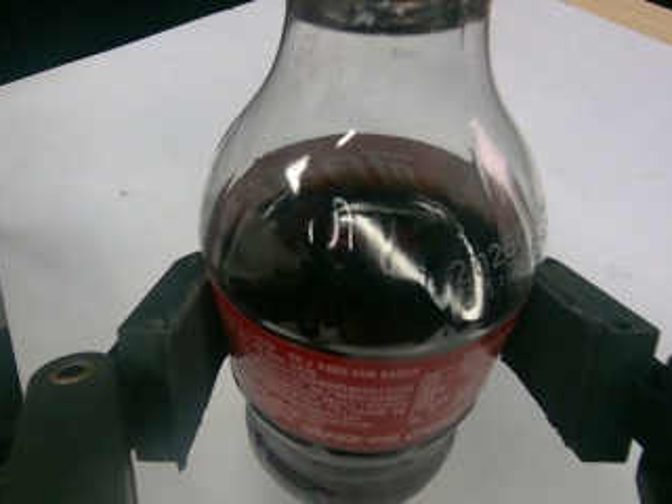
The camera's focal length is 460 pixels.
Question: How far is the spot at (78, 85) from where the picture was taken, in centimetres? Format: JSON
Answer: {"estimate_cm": 37.2}

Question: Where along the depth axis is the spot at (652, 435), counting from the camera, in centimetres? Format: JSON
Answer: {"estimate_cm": 7.2}

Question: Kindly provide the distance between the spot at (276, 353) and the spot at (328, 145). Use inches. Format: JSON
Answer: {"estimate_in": 1.4}

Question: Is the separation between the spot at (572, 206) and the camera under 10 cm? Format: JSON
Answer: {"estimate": false}

